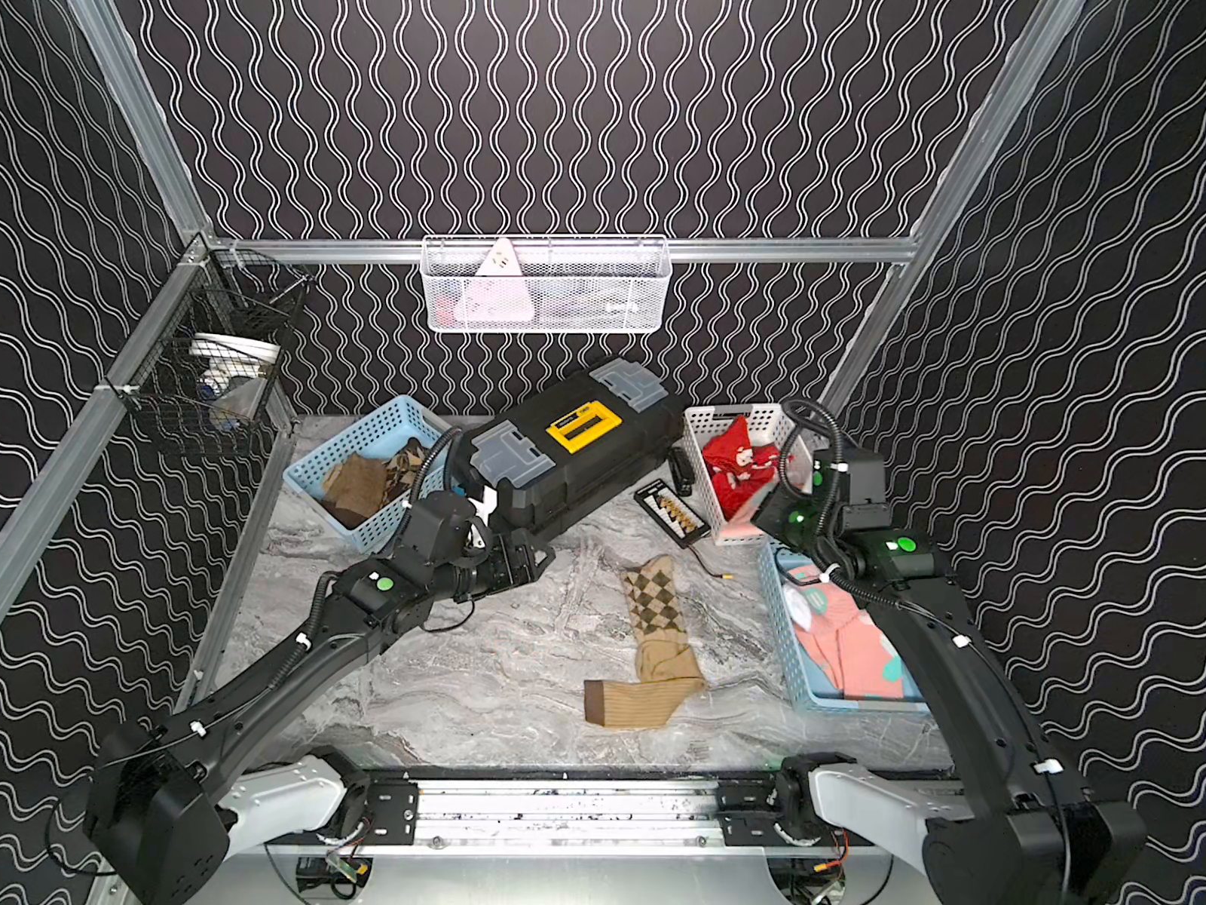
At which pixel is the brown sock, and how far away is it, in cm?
(353, 492), 99.9 cm
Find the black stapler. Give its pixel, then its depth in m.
(681, 469), 1.110 m
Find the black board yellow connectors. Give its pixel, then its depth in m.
(670, 510), 1.059 m
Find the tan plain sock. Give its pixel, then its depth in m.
(670, 672), 0.876 m
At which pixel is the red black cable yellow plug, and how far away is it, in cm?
(720, 576), 98.5 cm
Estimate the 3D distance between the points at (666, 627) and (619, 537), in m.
0.189
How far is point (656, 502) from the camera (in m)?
1.073
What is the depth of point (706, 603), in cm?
95.9
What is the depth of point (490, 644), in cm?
91.7
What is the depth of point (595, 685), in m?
0.872
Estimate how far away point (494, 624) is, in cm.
93.8
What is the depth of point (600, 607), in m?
0.954
